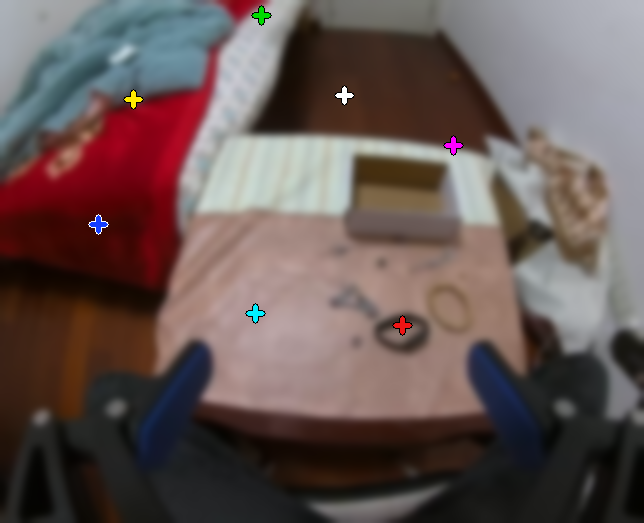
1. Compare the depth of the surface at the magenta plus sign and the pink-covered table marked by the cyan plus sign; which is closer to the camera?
the pink-covered table marked by the cyan plus sign
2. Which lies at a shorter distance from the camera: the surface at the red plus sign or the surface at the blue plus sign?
the surface at the red plus sign
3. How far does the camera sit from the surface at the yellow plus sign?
67.0 centimeters
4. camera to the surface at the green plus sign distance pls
100.2 centimeters
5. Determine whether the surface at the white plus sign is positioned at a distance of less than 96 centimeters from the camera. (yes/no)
no
